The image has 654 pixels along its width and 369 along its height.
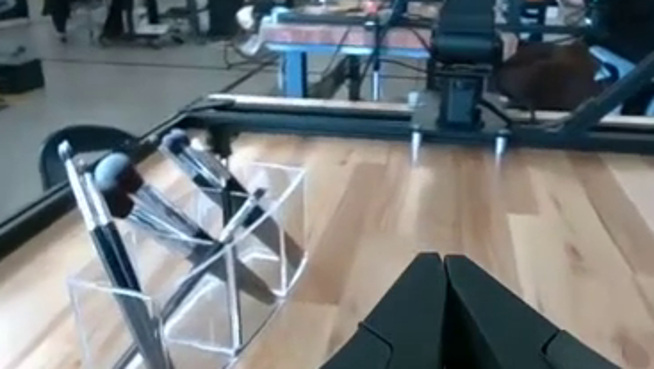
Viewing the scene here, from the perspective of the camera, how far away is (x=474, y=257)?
0.47 m

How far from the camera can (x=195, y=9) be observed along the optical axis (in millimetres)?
4957

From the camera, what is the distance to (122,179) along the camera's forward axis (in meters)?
0.35

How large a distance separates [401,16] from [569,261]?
1.42 meters

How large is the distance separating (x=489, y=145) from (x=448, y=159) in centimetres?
7.6

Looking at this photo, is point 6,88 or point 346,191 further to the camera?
point 6,88

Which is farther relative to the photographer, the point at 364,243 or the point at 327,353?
the point at 364,243

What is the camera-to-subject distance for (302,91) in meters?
1.80

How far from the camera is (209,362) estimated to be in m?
0.36

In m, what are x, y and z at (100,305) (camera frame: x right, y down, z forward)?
(-0.156, 0.085, 0.423)

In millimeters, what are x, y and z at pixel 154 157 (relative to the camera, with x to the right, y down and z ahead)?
(-197, -31, 696)

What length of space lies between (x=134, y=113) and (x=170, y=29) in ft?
5.11

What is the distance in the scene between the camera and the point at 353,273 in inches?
17.76

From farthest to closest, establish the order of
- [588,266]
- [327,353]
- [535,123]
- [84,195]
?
1. [535,123]
2. [588,266]
3. [327,353]
4. [84,195]

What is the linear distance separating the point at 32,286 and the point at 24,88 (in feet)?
13.51

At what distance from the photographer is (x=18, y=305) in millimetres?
427

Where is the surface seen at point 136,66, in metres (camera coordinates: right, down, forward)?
(-1.467, -0.918, 4.705)

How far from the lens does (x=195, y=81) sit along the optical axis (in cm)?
442.2

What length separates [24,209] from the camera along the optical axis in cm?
53.6

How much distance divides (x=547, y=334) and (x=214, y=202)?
36.4 cm

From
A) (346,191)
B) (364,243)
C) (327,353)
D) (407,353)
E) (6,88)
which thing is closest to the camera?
(407,353)

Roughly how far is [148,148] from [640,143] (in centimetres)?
60.3

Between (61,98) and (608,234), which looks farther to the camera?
(61,98)
